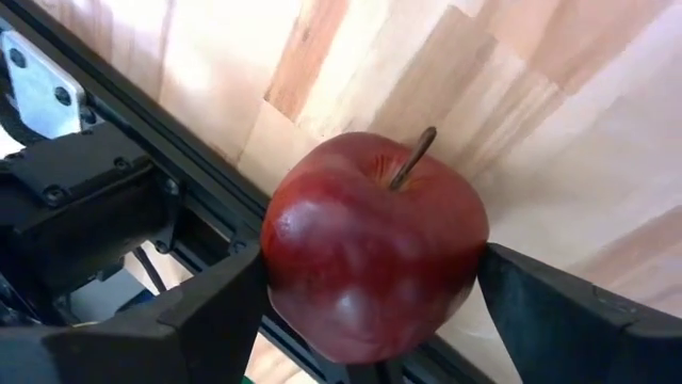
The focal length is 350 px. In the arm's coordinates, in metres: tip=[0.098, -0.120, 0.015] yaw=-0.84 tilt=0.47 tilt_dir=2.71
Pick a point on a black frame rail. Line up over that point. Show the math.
Black frame rail: at (203, 224)
Going straight down, the gripper lands at: (375, 255)
Gap right in the image ≈ -0.098 m
Gap up in the image ≈ -0.028 m, after correcting for the viewing angle (in raw pixels, the point is above the landing spot)
Image right, in the arm's axes = (cos(yaw), sin(yaw)) = (cos(-0.84), sin(-0.84)) = (0.667, -0.745)
Image up, in the arm's axes = (-sin(yaw), cos(yaw)) = (0.745, 0.667)
Move = gap right × image right + gap up × image up = -0.098 × (0.667, -0.745) + (-0.028) × (0.745, 0.667) = (-0.086, 0.054) m
New position = tip + move = (0.098, -0.120) + (-0.086, 0.054) = (0.012, -0.066) m
Distance to move = √((-0.086)² + 0.054²) = 0.102 m
Lined up before moving (within 0.02 m)? 0.102 ≥ 0.02, so no
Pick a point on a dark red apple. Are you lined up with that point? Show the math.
Dark red apple: at (373, 245)
Going straight down, the gripper lands at: (375, 255)
Gap right in the image ≈ 0.006 m
Gap up in the image ≈ 0.019 m
Image right, in the arm's axes = (cos(yaw), sin(yaw)) = (cos(-0.84), sin(-0.84)) = (0.667, -0.745)
Image up, in the arm's axes = (-sin(yaw), cos(yaw)) = (0.745, 0.667)
Move = gap right × image right + gap up × image up = 0.006 × (0.667, -0.745) + 0.019 × (0.745, 0.667) = (0.018, 0.008) m
New position = tip + move = (0.098, -0.120) + (0.018, 0.008) = (0.116, -0.112) m
Distance to move = √(0.018² + 0.008²) = 0.01970 m
Lined up (within 0.02 m)? 0.01970 < 0.02, so yes
